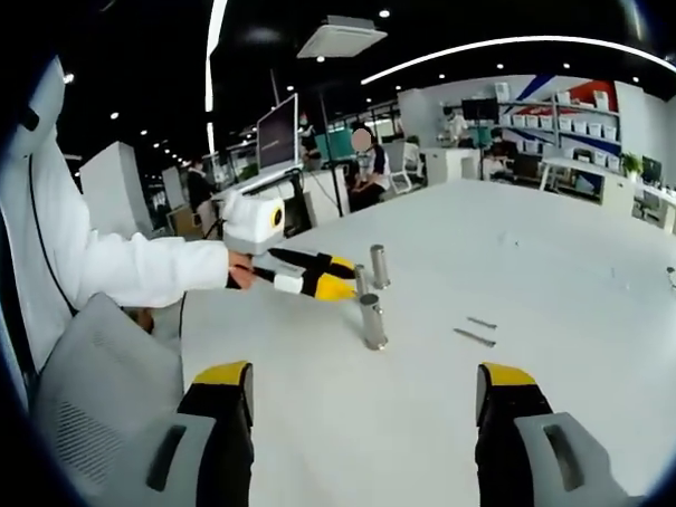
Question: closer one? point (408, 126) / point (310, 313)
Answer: point (310, 313)

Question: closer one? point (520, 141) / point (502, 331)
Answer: point (502, 331)

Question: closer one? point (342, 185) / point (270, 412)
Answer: point (270, 412)

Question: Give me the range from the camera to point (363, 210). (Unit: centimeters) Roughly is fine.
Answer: 74 cm

